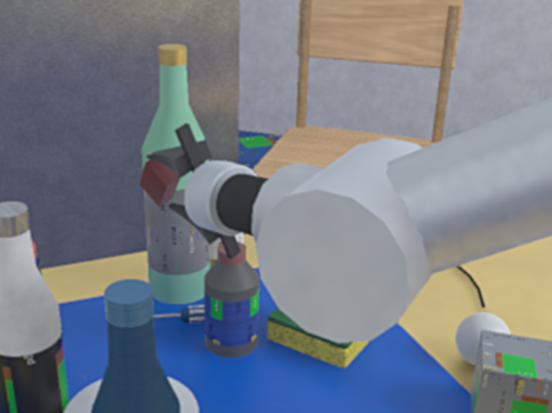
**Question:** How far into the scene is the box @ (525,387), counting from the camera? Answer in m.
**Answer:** 0.642

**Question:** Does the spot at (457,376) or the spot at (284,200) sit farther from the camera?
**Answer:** spot at (457,376)

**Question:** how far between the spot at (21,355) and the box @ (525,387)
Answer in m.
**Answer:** 0.434

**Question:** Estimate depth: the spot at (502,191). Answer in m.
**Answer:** 0.409

